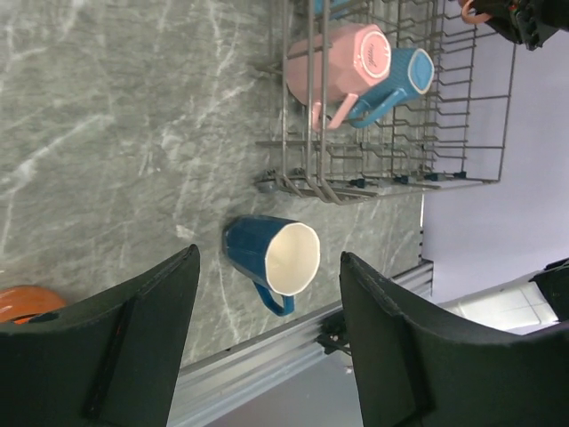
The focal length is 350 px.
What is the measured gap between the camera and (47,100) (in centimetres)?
31.5

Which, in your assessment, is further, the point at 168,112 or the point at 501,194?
the point at 501,194

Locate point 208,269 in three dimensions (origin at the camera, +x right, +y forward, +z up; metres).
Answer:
(-0.097, 0.451, -0.069)

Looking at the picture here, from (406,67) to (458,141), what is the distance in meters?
0.381

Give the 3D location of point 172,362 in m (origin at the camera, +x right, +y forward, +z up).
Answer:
(-0.037, 0.116, -0.049)

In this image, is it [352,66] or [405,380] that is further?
[352,66]

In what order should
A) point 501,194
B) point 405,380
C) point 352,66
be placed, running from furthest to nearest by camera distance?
point 501,194, point 352,66, point 405,380

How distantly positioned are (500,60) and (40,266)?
81.9cm

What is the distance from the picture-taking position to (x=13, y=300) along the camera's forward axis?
0.286m

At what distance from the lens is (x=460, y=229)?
78.7cm

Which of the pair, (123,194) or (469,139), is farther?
(469,139)

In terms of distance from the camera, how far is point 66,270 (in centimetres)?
34.5

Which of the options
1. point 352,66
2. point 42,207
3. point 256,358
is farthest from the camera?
point 256,358

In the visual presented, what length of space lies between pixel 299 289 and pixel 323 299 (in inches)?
8.66

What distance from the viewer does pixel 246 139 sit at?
18.05 inches

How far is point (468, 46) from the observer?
689 mm

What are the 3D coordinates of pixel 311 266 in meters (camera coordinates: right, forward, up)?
(0.034, 0.418, -0.061)

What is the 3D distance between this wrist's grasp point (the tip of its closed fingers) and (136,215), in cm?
28.0

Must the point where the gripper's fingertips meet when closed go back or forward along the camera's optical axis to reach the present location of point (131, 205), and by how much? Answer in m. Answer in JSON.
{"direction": "forward", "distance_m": 0.227}

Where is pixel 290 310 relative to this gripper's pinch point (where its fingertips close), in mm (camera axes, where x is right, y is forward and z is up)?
(14, 266, -95)

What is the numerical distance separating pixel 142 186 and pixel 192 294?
27.9 centimetres

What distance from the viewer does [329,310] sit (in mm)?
622

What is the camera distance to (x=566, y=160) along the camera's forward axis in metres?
0.618

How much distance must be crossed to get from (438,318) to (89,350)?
0.245 ft

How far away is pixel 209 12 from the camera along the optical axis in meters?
0.400

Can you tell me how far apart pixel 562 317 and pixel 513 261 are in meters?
0.364

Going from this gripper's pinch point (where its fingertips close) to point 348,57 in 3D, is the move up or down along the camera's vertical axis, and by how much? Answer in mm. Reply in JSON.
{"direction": "up", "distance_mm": 184}
